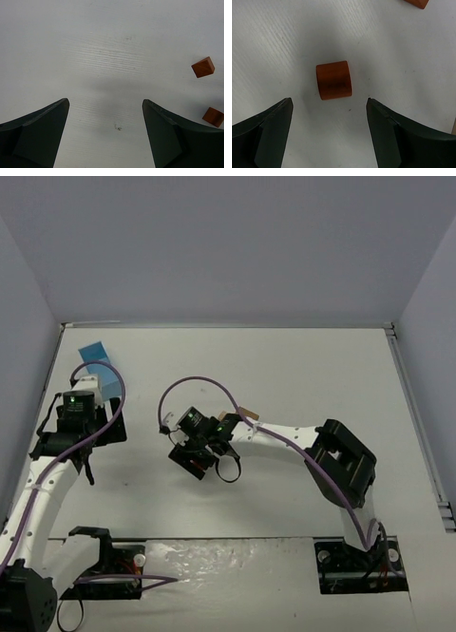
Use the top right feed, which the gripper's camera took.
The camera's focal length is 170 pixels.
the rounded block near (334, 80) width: 1.2 inches
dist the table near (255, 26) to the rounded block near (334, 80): 3.3 inches
